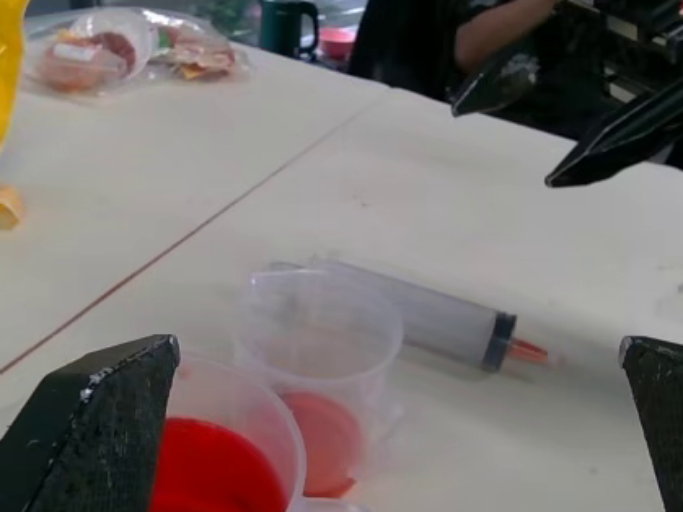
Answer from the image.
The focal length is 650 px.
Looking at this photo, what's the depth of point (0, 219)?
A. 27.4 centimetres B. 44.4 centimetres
B
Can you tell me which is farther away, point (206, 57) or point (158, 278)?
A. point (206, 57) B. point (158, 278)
A
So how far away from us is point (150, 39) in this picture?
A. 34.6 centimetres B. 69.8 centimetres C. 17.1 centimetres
B
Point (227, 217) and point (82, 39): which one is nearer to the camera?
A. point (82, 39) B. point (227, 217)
B
